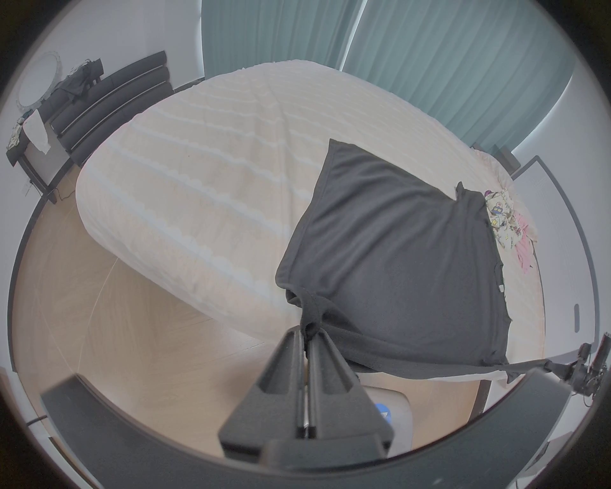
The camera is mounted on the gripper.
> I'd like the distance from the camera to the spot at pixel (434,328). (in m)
0.196 meters
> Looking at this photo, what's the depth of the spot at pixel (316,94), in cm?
45.0 centimeters
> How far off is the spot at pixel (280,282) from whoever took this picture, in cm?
18.7 centimeters
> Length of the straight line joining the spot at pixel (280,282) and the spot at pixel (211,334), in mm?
503 millimeters
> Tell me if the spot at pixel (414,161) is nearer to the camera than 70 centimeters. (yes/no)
yes
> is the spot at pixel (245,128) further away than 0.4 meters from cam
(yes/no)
no
